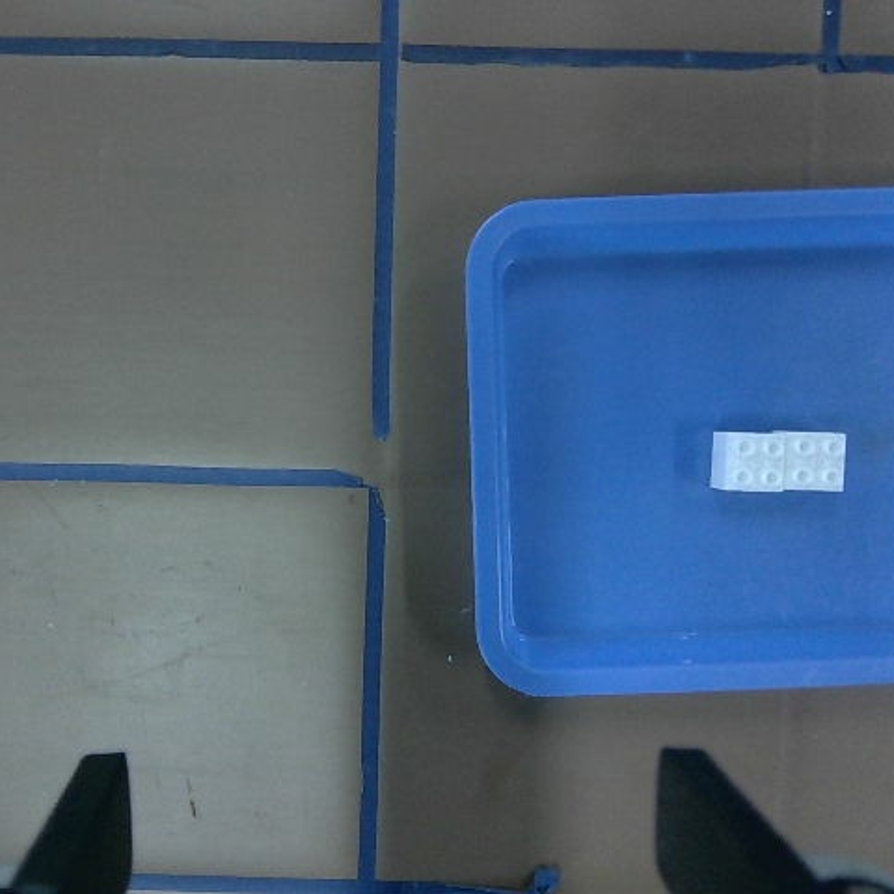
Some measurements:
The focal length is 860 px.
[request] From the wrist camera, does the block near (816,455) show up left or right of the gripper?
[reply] right
